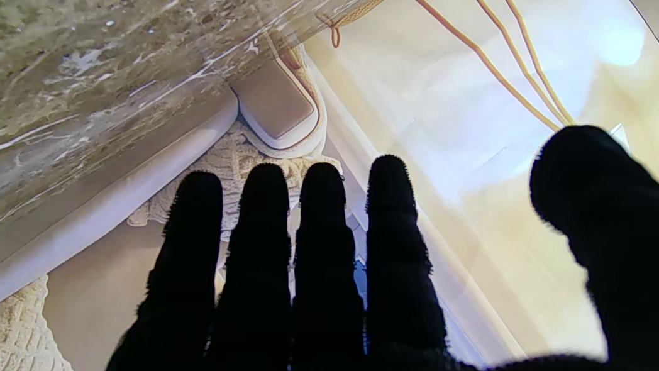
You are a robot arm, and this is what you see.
In this image, the depth of the point at x=66, y=363 is roughly forty-five centimetres.
The point at x=533, y=136 appears at a camera distance of fifty-nine centimetres.
The point at x=73, y=260 and the point at x=533, y=136 sit about seventy-five centimetres from each other.
